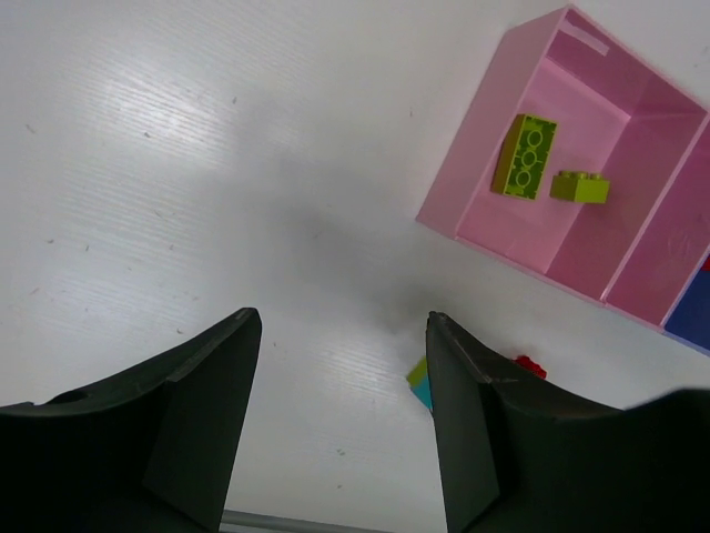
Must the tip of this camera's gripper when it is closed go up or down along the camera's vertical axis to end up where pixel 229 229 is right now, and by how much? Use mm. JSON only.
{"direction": "up", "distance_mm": 48}

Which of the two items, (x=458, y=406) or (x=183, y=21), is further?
(x=183, y=21)

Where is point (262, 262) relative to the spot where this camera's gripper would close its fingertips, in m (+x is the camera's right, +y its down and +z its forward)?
(-0.067, -0.023, 0.196)

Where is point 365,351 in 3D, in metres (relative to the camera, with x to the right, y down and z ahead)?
(0.009, 0.072, 0.390)

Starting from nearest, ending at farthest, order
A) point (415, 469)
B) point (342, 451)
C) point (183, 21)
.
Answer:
point (183, 21), point (342, 451), point (415, 469)

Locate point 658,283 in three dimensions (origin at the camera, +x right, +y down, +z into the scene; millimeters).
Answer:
(271, 12, 385)

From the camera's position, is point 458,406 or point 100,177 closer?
point 458,406

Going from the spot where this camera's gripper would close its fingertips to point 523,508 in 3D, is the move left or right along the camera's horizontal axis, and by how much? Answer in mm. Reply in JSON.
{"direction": "right", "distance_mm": 31}

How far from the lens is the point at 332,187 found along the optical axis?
0.341 metres

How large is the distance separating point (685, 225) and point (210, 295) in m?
0.413

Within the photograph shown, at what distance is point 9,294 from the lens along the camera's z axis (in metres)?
0.308

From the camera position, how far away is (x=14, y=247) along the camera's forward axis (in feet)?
0.986

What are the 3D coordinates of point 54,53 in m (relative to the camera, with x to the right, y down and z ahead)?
(-0.192, -0.138, 0.275)

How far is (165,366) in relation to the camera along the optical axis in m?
0.092

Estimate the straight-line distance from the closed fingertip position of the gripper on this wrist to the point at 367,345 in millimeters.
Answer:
245

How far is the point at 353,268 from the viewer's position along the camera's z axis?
365 millimetres

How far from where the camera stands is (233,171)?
32.1 centimetres

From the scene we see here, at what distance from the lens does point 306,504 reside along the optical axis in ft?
1.391

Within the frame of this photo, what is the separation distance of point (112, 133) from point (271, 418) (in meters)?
0.259

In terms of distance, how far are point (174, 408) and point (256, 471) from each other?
360 mm

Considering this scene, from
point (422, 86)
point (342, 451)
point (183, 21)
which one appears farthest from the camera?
point (342, 451)

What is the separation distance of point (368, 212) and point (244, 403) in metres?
0.246

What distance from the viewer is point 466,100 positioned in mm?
347

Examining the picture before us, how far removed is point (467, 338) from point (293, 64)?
0.267m

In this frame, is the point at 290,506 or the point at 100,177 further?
the point at 290,506

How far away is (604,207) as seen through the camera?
37.5 cm

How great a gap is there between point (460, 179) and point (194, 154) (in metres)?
0.194
